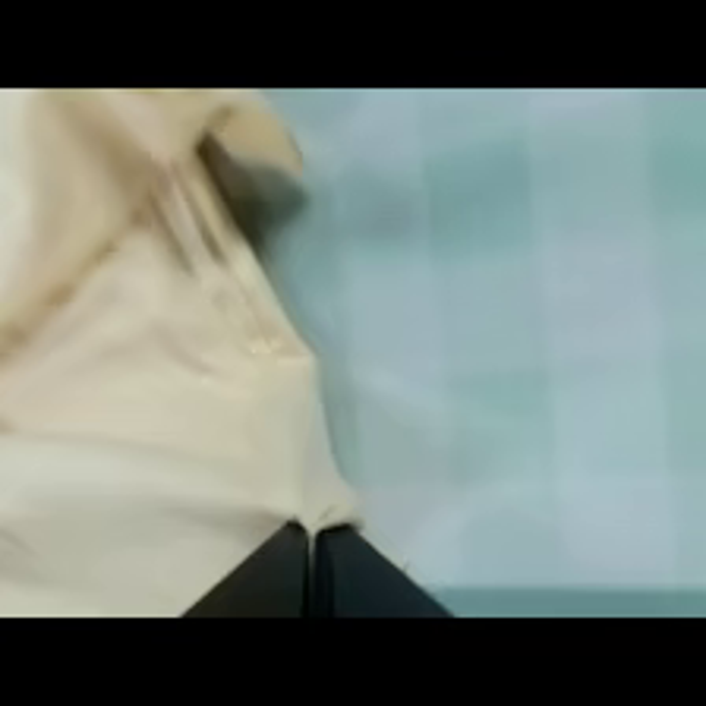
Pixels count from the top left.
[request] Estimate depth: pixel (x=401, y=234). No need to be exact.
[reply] About 29cm.
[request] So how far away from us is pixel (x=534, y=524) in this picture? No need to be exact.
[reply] Approximately 28cm.
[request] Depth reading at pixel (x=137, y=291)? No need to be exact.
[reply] Depth: 30cm.
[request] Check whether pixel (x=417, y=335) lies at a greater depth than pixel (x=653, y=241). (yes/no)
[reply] Yes
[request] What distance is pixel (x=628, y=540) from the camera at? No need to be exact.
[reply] I'd estimate 27cm.
